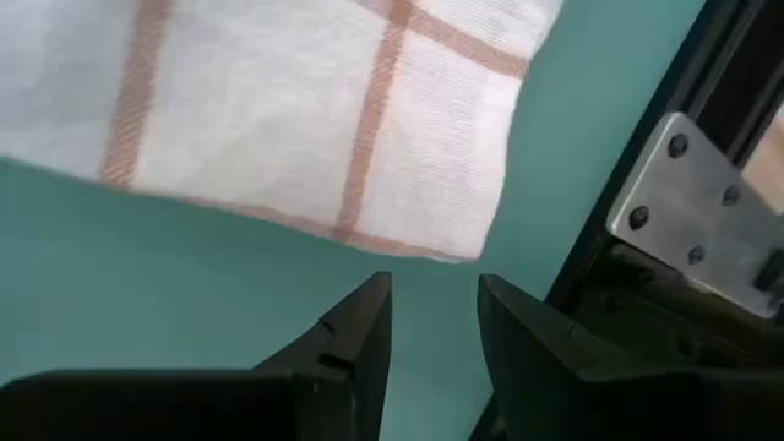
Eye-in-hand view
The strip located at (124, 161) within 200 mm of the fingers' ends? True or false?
true
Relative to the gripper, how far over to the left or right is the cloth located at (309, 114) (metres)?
Laterally, the cloth located at (309, 114) lies away from the gripper tips by 0.034 m to the left.
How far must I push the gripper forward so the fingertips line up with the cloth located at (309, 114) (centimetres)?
Counting only the direction the gripper points, the cloth located at (309, 114) is ahead of the jaw tips by 1.4 cm.
